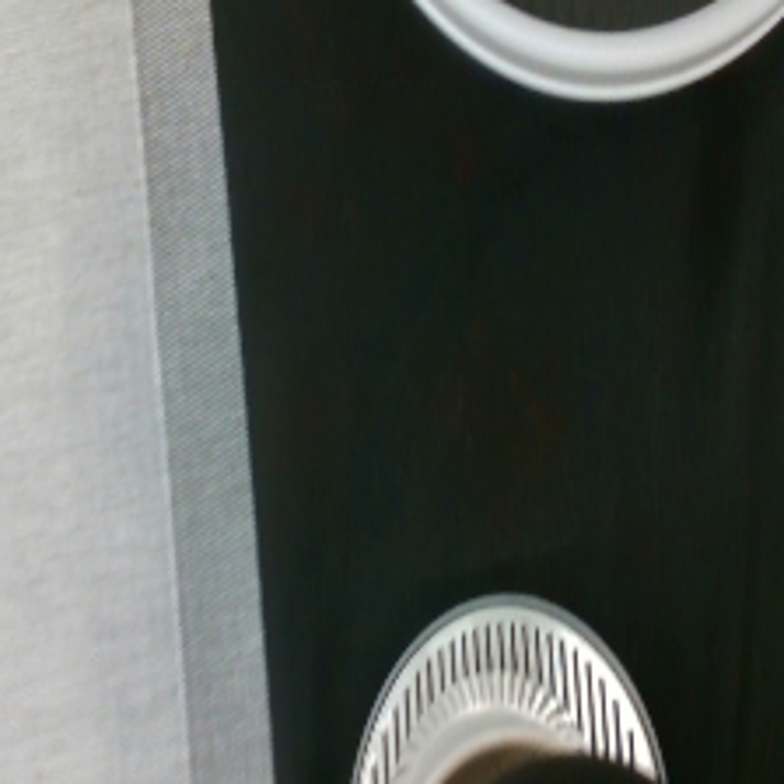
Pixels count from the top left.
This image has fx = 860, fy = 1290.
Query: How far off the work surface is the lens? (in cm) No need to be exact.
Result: approx. 44 centimetres
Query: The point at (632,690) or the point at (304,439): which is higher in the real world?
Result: the point at (632,690)
